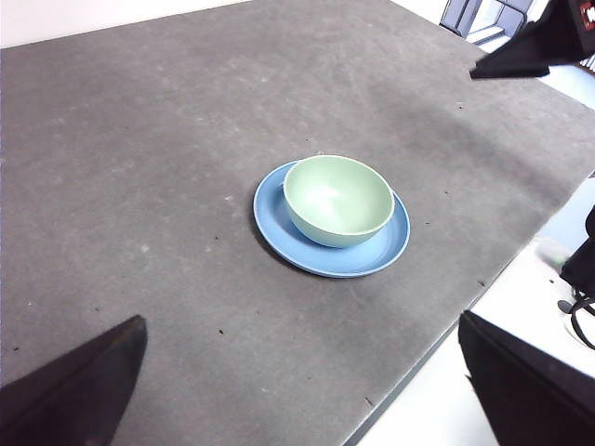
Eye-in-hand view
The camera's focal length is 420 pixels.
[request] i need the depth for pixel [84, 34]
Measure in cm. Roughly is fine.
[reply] about 76 centimeters
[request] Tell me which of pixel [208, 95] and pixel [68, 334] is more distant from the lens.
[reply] pixel [208, 95]
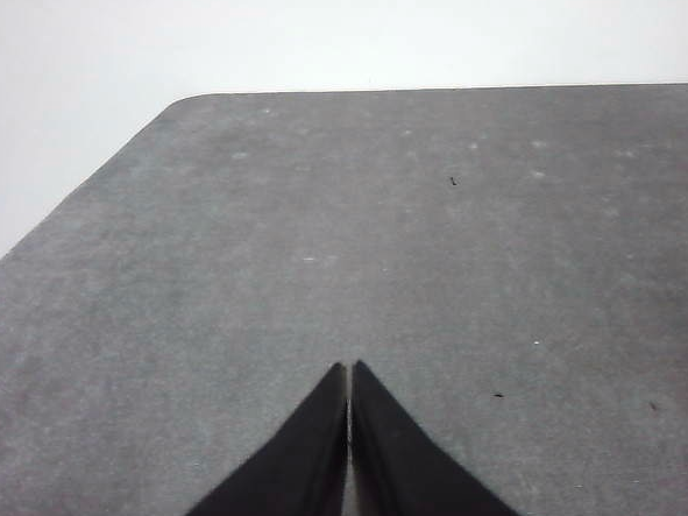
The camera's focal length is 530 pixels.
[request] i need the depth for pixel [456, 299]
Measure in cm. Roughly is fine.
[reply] about 33 centimeters
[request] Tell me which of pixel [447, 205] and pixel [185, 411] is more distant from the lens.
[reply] pixel [447, 205]
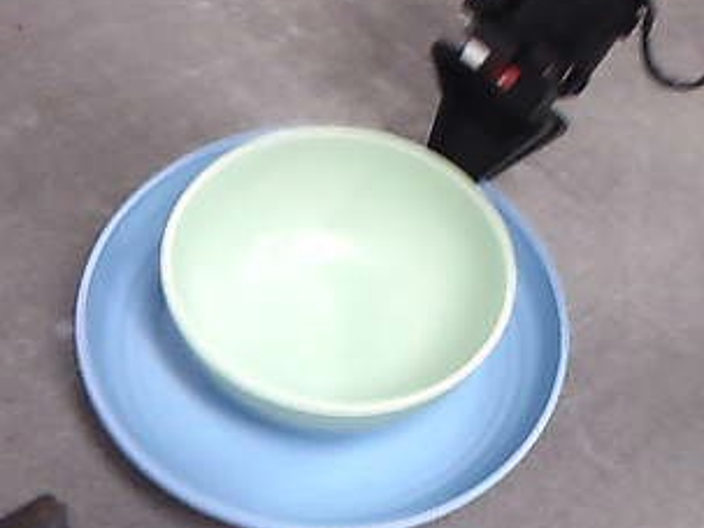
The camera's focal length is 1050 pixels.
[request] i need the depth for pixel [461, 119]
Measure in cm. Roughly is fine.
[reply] about 51 centimeters
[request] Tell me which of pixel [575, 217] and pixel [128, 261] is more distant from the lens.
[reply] pixel [575, 217]
